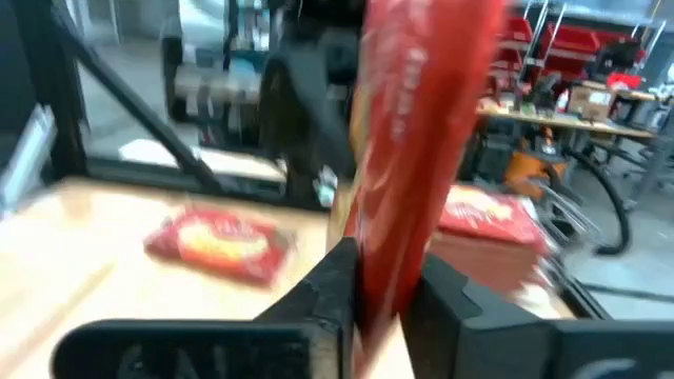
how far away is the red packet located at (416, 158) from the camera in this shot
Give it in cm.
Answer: ~6.5 cm
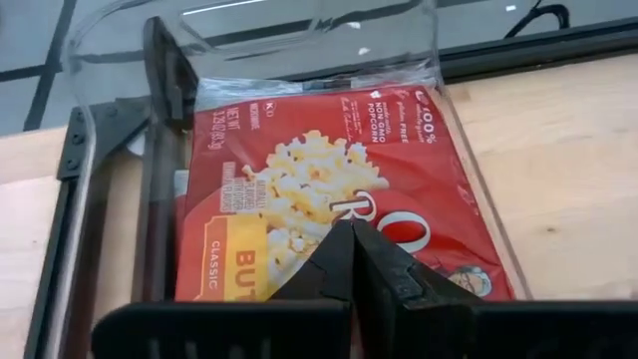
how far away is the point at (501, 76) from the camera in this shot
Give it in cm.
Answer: ~23.7 cm
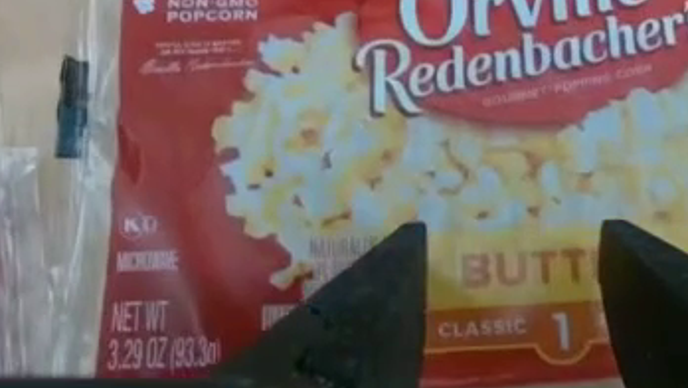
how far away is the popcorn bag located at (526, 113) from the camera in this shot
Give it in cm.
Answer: ~11.8 cm
